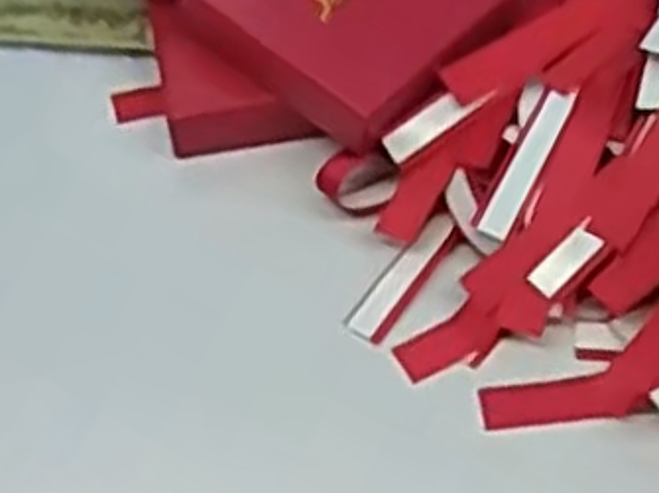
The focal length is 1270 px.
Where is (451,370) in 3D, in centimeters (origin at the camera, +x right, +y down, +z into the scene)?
(4.1, 4.2, 42.5)

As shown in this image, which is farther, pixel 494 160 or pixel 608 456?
pixel 494 160

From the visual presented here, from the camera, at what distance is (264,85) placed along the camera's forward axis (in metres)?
0.467

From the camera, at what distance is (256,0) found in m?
0.461

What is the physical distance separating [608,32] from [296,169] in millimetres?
125

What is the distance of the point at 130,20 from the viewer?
52.1 centimetres

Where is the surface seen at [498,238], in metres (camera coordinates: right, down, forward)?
(0.058, -0.003, 0.433)

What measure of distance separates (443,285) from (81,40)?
7.36 inches

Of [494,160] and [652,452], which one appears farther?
[494,160]

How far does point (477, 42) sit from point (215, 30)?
0.315ft

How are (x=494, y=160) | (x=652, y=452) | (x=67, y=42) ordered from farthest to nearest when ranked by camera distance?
(x=67, y=42) > (x=494, y=160) > (x=652, y=452)

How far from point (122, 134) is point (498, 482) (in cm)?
19.4

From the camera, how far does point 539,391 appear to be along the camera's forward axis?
1.372ft

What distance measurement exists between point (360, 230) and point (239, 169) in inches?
2.10

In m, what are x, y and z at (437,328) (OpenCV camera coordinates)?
(0.037, 0.028, 0.432)

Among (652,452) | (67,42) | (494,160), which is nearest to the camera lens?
(652,452)

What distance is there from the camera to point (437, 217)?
45.2 cm

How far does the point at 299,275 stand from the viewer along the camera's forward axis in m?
0.450

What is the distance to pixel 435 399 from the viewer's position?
1.384 feet

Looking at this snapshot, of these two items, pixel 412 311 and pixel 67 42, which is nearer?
pixel 412 311

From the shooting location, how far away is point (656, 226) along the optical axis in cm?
42.0

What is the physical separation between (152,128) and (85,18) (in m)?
0.071

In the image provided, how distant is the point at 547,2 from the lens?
47.3 cm
